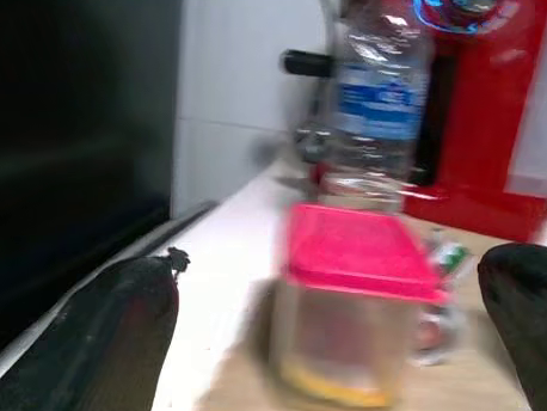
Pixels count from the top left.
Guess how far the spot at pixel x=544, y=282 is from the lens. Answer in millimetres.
77
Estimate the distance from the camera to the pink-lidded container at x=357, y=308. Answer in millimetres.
186
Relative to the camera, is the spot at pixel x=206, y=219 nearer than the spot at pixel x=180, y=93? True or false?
True
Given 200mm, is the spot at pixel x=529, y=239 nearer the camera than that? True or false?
False
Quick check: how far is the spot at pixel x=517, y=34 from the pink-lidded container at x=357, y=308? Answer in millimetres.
339
